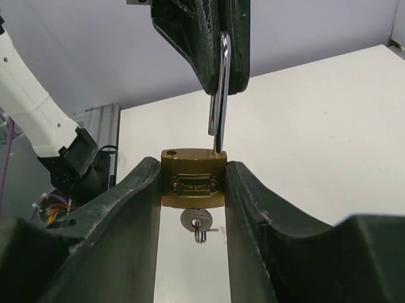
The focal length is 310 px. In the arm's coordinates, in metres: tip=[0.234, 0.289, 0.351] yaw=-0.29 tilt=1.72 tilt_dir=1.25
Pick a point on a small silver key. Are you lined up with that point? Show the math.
Small silver key: pixel (197, 222)
Where the gripper would land if it went straight down: (194, 165)
Error right in the image ≈ -0.002 m
Error up in the image ≈ -0.021 m
Image right, in the arm's axes = (cos(yaw), sin(yaw)) = (cos(-0.29), sin(-0.29)) = (0.958, -0.286)
Image up, in the arm's axes = (-sin(yaw), cos(yaw)) = (0.286, 0.958)
Move = error right · image right + error up · image up = -0.002 · (0.958, -0.286) + (-0.021) · (0.286, 0.958) = (-0.008, -0.020) m
New position = tip + move = (0.234, 0.289) + (-0.008, -0.020) = (0.226, 0.269) m
Length of the move = √((-0.008)² + (-0.020)²) = 0.022 m
Lined up (within 0.02 m)? 0.022 ≥ 0.02, so no
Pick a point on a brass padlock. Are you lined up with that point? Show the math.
Brass padlock: pixel (193, 177)
Where the gripper would land if it went straight down: (194, 165)
Error right in the image ≈ 0.000 m
Error up in the image ≈ -0.011 m
Image right, in the arm's axes = (cos(yaw), sin(yaw)) = (cos(-0.29), sin(-0.29)) = (0.958, -0.286)
Image up, in the arm's axes = (-sin(yaw), cos(yaw)) = (0.286, 0.958)
Move = error right · image right + error up · image up = 0.000 · (0.958, -0.286) + (-0.011) · (0.286, 0.958) = (-0.003, -0.011) m
New position = tip + move = (0.234, 0.289) + (-0.003, -0.011) = (0.231, 0.278) m
Length of the move = √((-0.003)² + (-0.011)²) = 0.011 m
Lined up (within 0.02 m)? 0.011 < 0.02, so yes
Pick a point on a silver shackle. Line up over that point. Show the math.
Silver shackle: pixel (220, 93)
Where the gripper would land if it went straight down: (194, 165)
Error right in the image ≈ 0.017 m
Error up in the image ≈ 0.016 m
Image right, in the arm's axes = (cos(yaw), sin(yaw)) = (cos(-0.29), sin(-0.29)) = (0.958, -0.286)
Image up, in the arm's axes = (-sin(yaw), cos(yaw)) = (0.286, 0.958)
Move = error right · image right + error up · image up = 0.017 · (0.958, -0.286) + 0.016 · (0.286, 0.958) = (0.021, 0.010) m
New position = tip + move = (0.234, 0.289) + (0.021, 0.010) = (0.255, 0.299) m
Length of the move = √(0.021² + 0.010²) = 0.023 m
Lined up before the move (within 0.02 m)? 0.023 ≥ 0.02, so no
